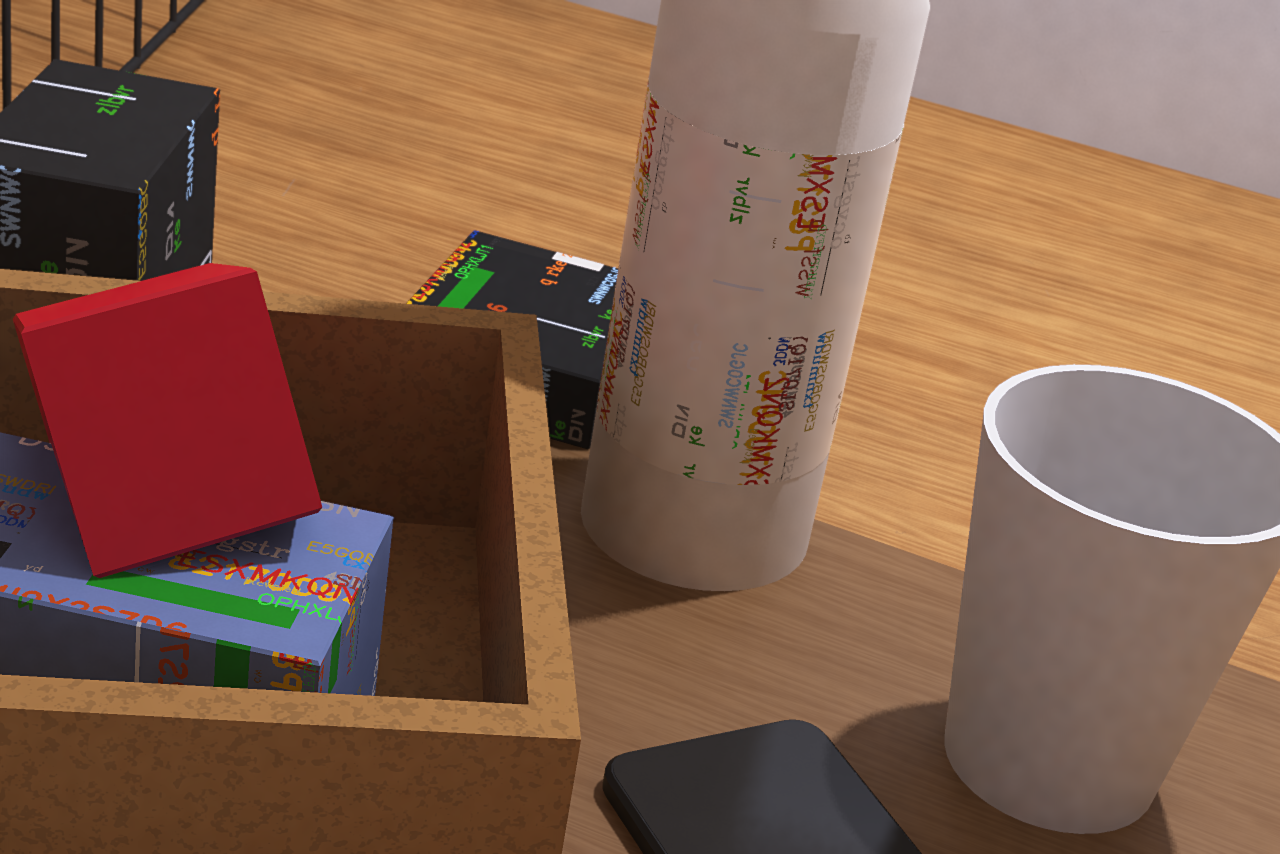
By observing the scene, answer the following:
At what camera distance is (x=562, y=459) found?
713 millimetres

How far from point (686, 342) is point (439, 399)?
0.079 meters

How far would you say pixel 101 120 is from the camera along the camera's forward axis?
689 mm

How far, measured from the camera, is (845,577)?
676mm

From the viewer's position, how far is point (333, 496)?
653 millimetres

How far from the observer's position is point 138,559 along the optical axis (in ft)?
1.660

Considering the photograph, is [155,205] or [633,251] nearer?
[633,251]

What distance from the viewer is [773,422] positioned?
24.79 inches

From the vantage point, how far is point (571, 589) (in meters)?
0.648

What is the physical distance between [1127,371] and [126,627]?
284mm

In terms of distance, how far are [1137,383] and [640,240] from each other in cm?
14.9

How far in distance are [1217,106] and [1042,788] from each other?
1.736 feet

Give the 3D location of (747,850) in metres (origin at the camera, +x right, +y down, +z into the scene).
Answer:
(0.028, 0.110, 0.545)

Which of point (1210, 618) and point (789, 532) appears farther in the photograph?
point (789, 532)

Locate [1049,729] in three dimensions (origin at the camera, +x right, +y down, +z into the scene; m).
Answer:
(0.110, 0.081, 0.563)

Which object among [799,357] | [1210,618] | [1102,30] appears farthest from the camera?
[1102,30]

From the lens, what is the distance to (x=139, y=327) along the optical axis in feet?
1.644

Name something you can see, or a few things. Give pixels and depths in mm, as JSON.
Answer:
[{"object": "cup", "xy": [1099, 595], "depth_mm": 533}]
